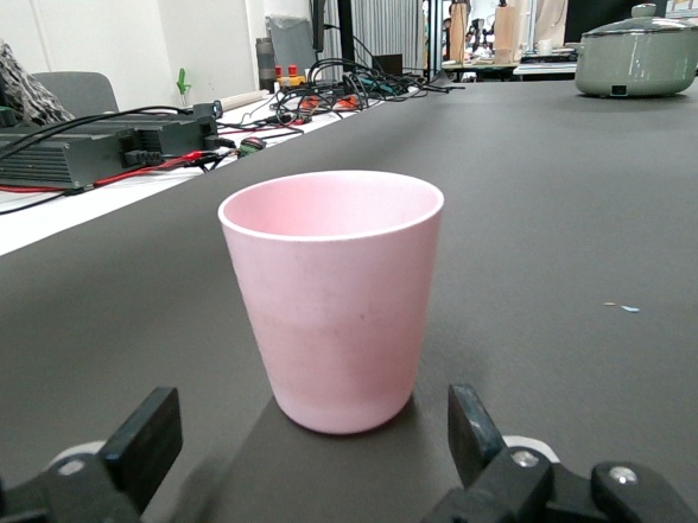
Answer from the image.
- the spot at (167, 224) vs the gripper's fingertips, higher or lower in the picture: higher
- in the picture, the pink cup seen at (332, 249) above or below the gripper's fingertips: above
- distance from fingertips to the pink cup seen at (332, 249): 7.2 centimetres
